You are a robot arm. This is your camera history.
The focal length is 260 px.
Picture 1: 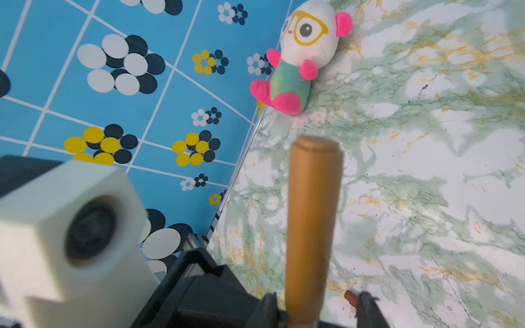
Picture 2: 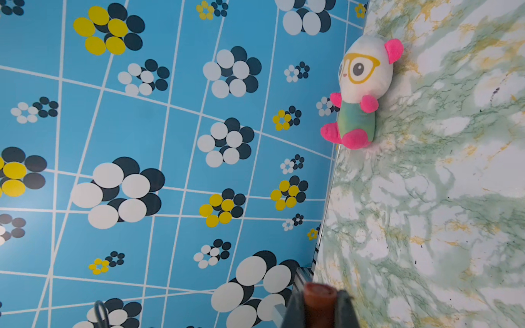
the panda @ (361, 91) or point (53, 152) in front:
The panda @ (361, 91)
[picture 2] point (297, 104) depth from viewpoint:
24 inches
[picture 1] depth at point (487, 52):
10 inches
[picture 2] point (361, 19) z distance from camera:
24 inches
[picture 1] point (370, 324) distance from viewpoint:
3 inches
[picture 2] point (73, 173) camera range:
21 inches
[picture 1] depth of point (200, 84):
22 inches
